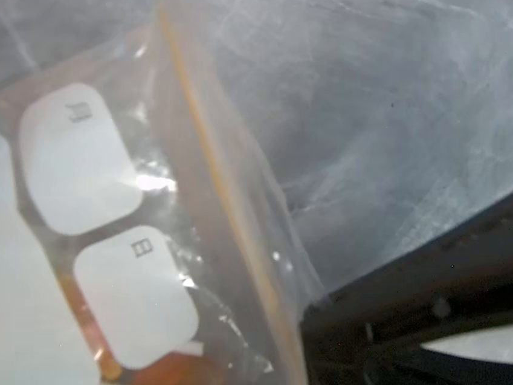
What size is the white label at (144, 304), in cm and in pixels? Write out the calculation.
True size ≈ 2.8 cm
Opposite edges: (110, 238), (169, 351)
Size in the image = √((169 − 110)² + (351 − 238)²) = 127 px
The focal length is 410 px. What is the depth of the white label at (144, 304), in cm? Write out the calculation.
Depth = focal length × true size / size in the image = 410 × 2.8 / 127 = 9.0 cm
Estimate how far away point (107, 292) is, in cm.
9.0
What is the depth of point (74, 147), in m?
0.095
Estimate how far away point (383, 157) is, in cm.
14.1
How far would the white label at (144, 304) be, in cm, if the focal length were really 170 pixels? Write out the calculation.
Depth = focal length × true size / size in the image = 170 × 2.8 / 127 = 3.7 cm
